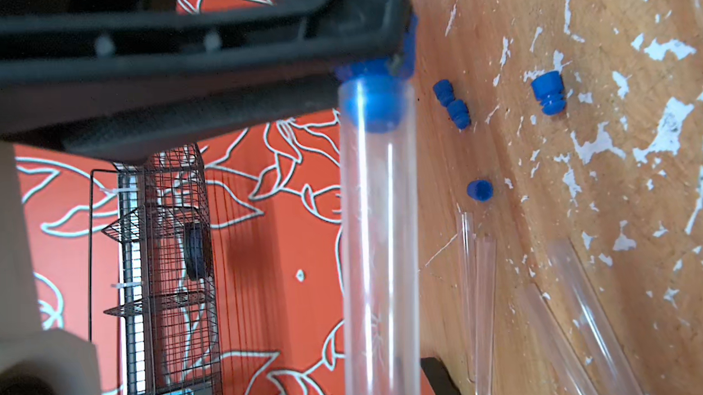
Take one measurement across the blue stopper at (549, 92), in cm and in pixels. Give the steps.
Physical size: about 2.2 cm
Endpoints: (543, 74), (557, 113)
Size in the image = sqrt((557 - 543)^2 + (113 - 74)^2) = 41 px
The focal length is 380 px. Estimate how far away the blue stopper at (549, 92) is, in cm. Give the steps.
Depth = focal length * physical size / size in the image = 380 * 2.2 / 41 = 20.4 cm
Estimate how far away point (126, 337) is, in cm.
55.9
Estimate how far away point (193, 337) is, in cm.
61.2
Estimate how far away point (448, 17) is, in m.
0.33
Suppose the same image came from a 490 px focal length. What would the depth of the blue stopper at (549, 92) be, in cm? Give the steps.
Depth = focal length * physical size / size in the image = 490 * 2.2 / 41 = 26.3 cm
